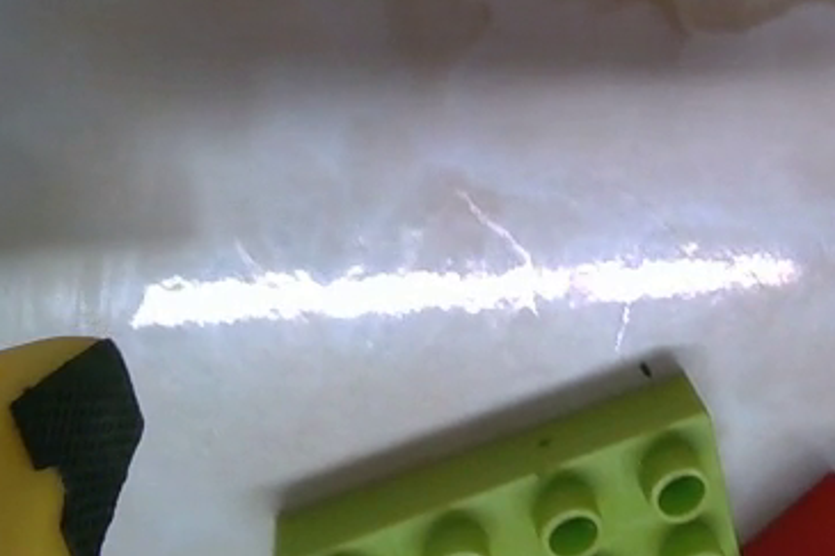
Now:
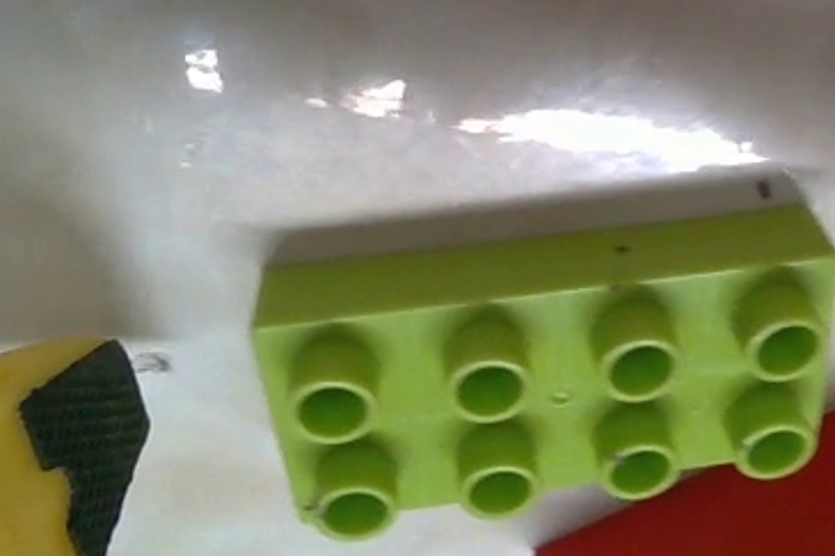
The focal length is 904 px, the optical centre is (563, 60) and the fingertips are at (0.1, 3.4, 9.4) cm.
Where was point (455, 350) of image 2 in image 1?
[430, 552]
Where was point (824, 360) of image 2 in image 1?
[718, 495]
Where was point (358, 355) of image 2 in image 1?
out of view
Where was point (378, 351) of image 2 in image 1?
out of view
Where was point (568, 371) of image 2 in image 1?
[523, 549]
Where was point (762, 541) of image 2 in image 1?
out of view
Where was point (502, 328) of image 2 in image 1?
[464, 526]
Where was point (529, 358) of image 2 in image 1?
[489, 545]
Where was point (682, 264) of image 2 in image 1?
[591, 444]
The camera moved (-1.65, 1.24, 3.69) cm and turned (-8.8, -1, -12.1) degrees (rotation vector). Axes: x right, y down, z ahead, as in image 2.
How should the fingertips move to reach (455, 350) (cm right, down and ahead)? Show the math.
Match in image 1: (430, 552)
Lens distortion: small
Without the rotation = (430, 552) rotated by (8.8, 1, 12.1) degrees = (375, 351)
Parallax in x = 375 - 455 = -80 px
Pixels from centre = 375 - 563 = -188 px
Depth = (focal length * move right - pixels from centre * move ahead) / parallax = (904 * (-1.65) - (-188) * 3.69) / (-80) = (-1491.6 - (-693.72)) / (-80) = -797.88 / (-80) = 10.0 cm
Right of the camera = (x - centre x) * depth / focal length = (455 - 563) * 10.0 / 904 = -1.2 cm
Down from the camera = (y - centre y) * depth / focal length = (350 - 60) * 10.0 / 904 = 3.2 cm
From the fingertips = (right, down, depth) - fingertips = (-1.2, 3.2, 10.0) - (0.1, 3.4, 9.4) = (-1.3, -0.2, 0.6) cm
If I closed now, would that point be between the fingertips? maybe
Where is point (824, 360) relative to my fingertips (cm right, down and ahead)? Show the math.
Match in image 1: (718, 495)
Lens distortion: small
Without the rotation = (718, 495) rotated by (8.8, 1, 12.1) degrees = (649, 359)
Parallax in x = 649 - 824 = -175 px
Pixels from centre = 649 - 563 = 86 px
Depth = (focal length * move right - pixels from centre * move ahead) / parallax = (904 * (-1.65) - 86 * 3.69) / (-175) = (-1491.6 - 317.34) / (-175) = -1808.94 / (-175) = 10.3 cm
Right of the camera = (x - centre x) * depth / focal length = (824 - 563) * 10.3 / 904 = 3.0 cm
Down from the camera = (y - centre y) * depth / focal length = (360 - 60) * 10.3 / 904 = 3.4 cm
From the fingertips = (right, down, depth) - fingertips = (3.0, 3.4, 10.3) - (0.1, 3.4, 9.4) = (2.9, 0.0, 0.9) cm
If I closed now, would that point be between the fingertips? maybe
